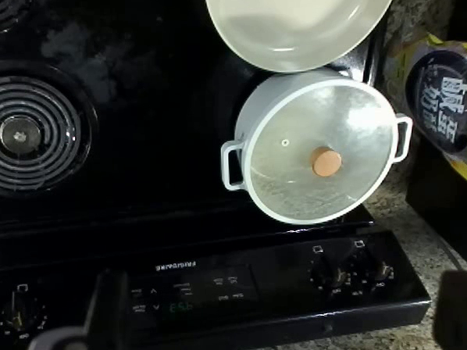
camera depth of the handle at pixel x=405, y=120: 87.9 centimetres
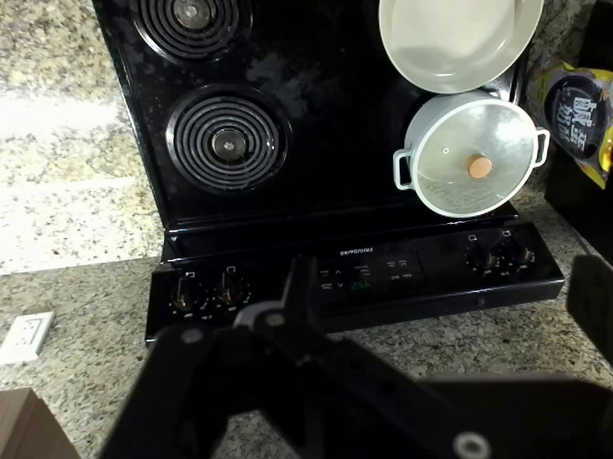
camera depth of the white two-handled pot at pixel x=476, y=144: 86.3 centimetres
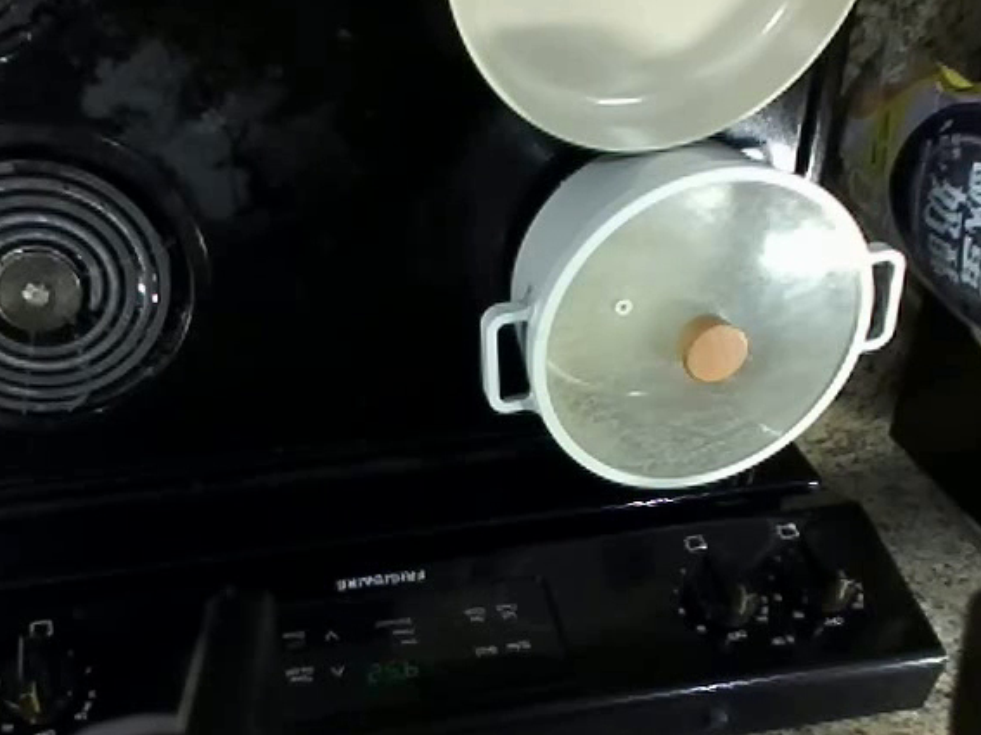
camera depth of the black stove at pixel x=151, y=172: 83.0 centimetres
